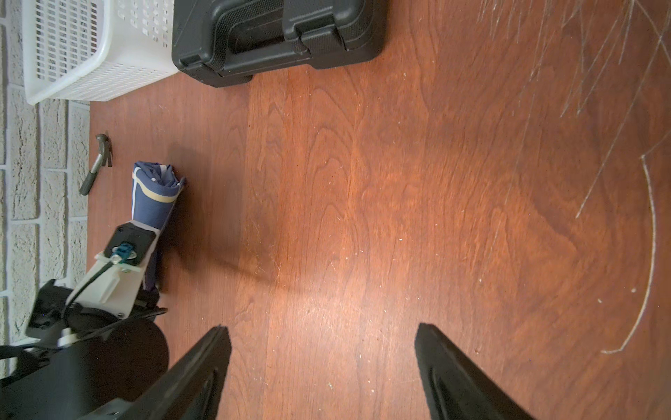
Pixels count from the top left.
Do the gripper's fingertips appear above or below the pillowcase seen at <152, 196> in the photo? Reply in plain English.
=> In the photo, the gripper's fingertips are below the pillowcase seen at <152, 196>.
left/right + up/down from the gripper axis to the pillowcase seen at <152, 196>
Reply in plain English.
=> Aligning the claw with the pillowcase seen at <152, 196> in the gripper frame takes 23.4 cm to the left and 4.0 cm down.
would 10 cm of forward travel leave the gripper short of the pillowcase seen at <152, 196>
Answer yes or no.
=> yes
